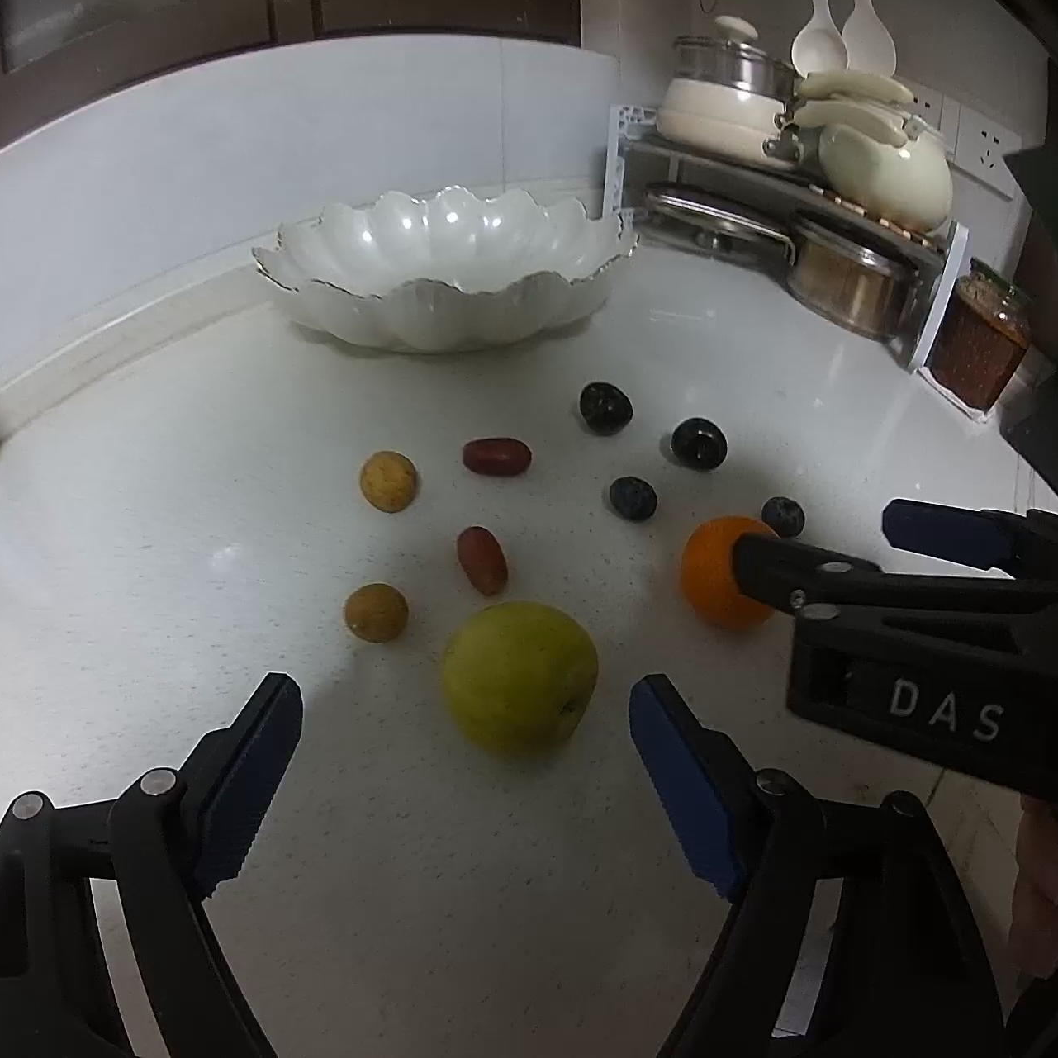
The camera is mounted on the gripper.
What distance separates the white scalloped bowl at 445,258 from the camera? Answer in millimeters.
418mm, roughly.
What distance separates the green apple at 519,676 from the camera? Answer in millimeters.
134mm, roughly.
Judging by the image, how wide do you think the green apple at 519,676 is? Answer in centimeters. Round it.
Around 5cm, I'd say.
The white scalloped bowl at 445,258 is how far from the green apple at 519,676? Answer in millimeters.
Somewhere around 416mm.
